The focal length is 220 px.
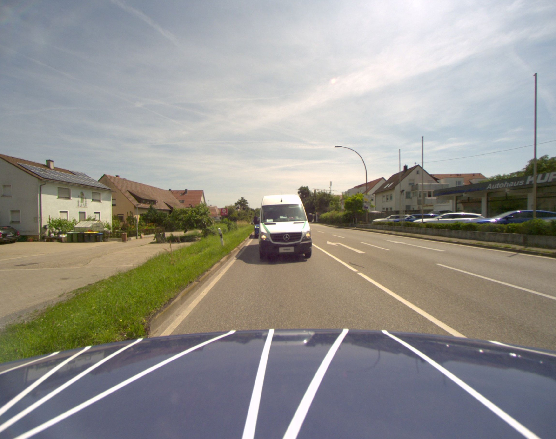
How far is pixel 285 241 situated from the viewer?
24.4 feet

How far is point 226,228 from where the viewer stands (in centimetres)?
2494

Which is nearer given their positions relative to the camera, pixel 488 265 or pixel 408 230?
pixel 488 265

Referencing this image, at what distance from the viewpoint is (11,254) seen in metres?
15.5

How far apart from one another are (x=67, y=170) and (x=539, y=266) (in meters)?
45.0

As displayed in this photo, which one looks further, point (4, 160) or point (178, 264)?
point (4, 160)

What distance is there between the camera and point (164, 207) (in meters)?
49.0

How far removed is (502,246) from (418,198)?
3823cm

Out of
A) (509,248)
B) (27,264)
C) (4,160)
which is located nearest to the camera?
(509,248)

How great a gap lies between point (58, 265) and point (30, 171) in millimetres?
20631

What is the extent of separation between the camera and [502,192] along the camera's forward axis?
22457 mm

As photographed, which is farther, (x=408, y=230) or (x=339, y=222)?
(x=339, y=222)

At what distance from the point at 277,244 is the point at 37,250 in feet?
73.6

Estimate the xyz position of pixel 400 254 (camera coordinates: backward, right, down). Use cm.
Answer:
(-915, 500, 143)

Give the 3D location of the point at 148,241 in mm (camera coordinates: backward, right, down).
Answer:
(-23206, -13984, 2411)

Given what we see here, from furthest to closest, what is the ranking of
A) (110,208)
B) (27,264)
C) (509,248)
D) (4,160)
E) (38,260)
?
(110,208)
(4,160)
(38,260)
(27,264)
(509,248)

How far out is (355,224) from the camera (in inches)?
1177

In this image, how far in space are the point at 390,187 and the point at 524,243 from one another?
41.9m

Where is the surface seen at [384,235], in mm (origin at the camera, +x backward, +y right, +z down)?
(-17747, 8468, 1270)

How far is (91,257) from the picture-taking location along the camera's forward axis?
13678mm

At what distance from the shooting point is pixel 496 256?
332 inches

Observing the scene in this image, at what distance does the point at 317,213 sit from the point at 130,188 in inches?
1850

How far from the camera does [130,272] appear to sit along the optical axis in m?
8.30
